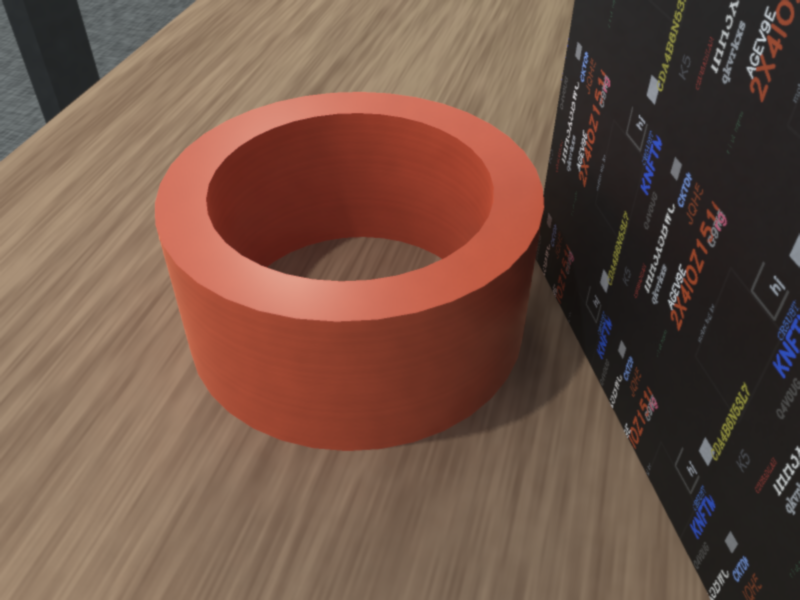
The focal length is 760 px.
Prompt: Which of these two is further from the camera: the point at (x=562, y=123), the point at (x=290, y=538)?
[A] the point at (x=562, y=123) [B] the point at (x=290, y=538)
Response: [A]

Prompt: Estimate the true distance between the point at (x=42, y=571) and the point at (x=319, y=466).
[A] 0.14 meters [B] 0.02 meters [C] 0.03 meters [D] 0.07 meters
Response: [D]

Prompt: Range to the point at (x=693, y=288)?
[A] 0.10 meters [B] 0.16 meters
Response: [B]

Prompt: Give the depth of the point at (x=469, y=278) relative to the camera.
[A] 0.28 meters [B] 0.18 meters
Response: [B]

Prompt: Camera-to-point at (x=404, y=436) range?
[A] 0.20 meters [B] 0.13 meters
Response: [A]

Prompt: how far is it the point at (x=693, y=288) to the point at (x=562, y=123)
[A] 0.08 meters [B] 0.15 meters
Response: [A]

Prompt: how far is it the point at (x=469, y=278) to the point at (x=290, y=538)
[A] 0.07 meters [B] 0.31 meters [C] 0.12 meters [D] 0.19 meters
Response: [A]

